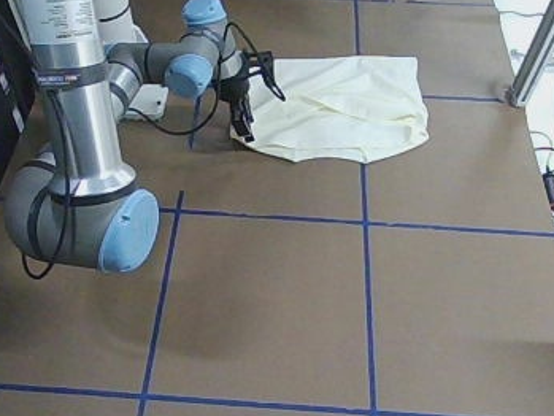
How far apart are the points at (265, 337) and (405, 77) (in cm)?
78.2
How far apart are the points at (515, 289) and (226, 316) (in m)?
0.566
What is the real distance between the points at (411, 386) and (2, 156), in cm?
103.2
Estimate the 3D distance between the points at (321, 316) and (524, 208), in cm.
52.3
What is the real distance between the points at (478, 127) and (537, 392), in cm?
65.1
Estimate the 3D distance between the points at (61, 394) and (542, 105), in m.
1.404
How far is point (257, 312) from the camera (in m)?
1.116
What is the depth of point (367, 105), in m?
1.403
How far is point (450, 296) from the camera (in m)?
1.143
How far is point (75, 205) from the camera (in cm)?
74.9
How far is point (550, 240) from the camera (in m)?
1.214
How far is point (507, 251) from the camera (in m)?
1.196
